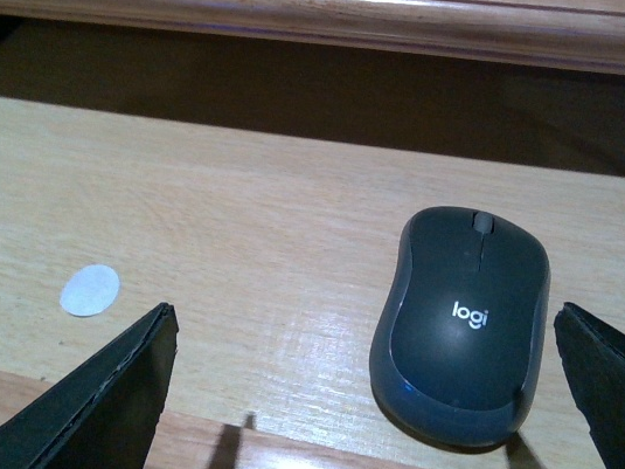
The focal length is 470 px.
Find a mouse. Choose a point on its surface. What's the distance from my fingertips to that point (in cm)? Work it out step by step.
Where the fingertips would meet: pixel (360, 321), depth ≈ 10.0 cm
Mouse: pixel (457, 345), depth ≈ 14.5 cm
Ahead = object depth − fingertip depth = 14.5 − 10.0 = 4.5 cm
Right of the fingertips ≈ 3.4 cm
Down from the fingertips ≈ 1.7 cm
Distance = √(ahead² + right² + down²) = √(4.5² + 3.4² + 1.7²) = 5.9 cm
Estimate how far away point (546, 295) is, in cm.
16.3
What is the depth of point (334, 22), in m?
0.20
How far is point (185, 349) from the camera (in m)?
0.18
